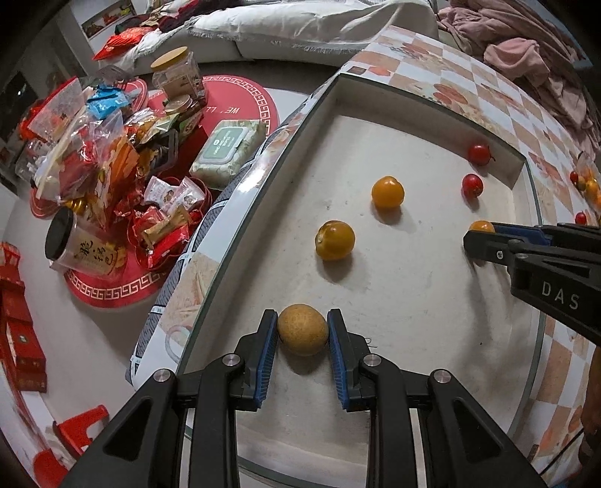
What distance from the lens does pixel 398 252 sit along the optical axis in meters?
0.140

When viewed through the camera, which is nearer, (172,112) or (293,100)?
(172,112)

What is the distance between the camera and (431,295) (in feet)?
0.426

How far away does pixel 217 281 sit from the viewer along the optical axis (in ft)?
0.356

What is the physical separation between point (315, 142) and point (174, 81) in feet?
1.743

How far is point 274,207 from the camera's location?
0.492 feet

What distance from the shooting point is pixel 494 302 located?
0.126 metres

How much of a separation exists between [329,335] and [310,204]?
8.8 cm

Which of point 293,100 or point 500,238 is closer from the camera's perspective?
point 500,238

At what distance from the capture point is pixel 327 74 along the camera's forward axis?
3.333ft

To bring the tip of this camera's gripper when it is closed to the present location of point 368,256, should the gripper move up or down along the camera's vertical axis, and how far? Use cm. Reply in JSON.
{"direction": "up", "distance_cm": 3.5}

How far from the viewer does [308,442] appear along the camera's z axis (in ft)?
0.346

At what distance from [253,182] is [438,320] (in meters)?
0.163

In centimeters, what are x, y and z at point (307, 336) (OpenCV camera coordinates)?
(0.2, 3.7, 10.2)

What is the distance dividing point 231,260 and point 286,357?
62mm

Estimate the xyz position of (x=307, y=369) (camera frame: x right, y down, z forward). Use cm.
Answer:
(0.3, 6.4, 12.0)

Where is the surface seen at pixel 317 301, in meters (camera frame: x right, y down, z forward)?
(0.008, 0.027, 0.132)

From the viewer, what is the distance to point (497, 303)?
12.5cm

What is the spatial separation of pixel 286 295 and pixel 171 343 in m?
0.090

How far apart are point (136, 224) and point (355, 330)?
39.9cm

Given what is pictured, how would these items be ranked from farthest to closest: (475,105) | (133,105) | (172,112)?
(133,105), (172,112), (475,105)

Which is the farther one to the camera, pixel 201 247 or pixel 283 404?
pixel 201 247

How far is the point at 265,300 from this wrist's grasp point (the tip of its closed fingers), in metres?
0.024

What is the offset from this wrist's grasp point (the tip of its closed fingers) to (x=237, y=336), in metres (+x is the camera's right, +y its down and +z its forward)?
(-0.039, 0.013, -0.002)

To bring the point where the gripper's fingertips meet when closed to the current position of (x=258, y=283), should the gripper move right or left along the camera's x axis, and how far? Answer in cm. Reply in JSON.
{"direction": "left", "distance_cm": 2.7}

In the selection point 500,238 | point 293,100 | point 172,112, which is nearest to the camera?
point 500,238

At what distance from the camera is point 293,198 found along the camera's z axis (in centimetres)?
15.7
